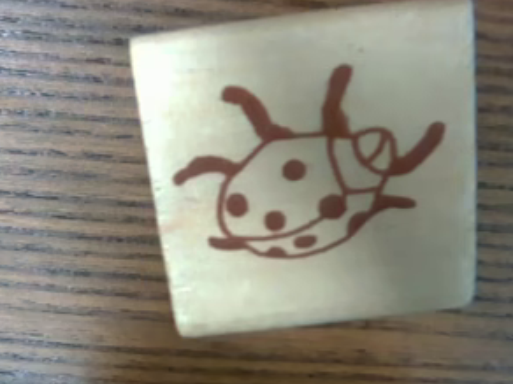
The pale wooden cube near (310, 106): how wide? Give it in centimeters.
3.0

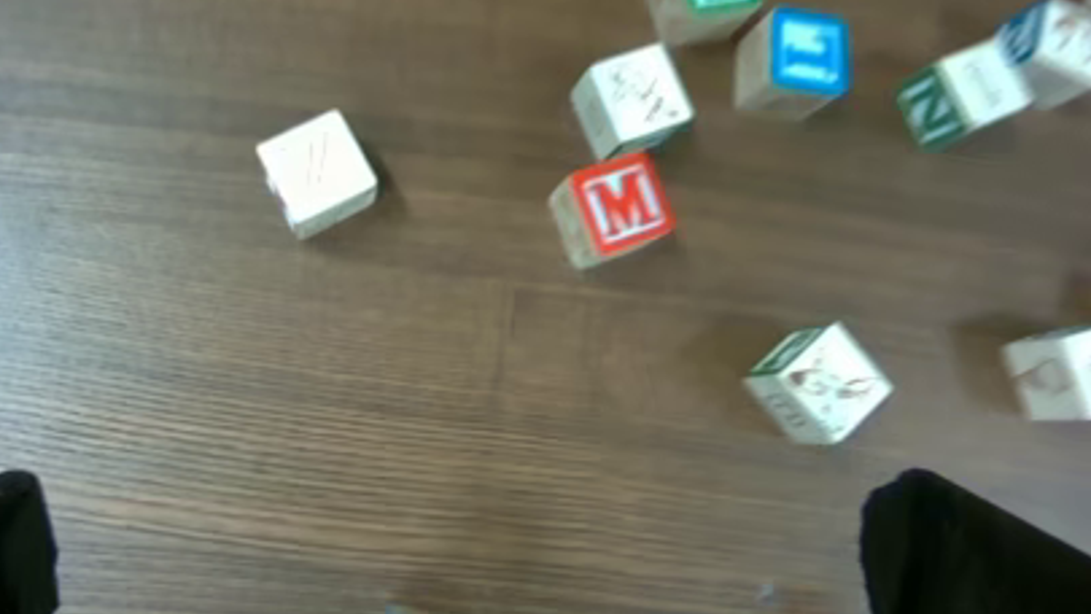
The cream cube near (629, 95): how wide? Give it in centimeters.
3.9

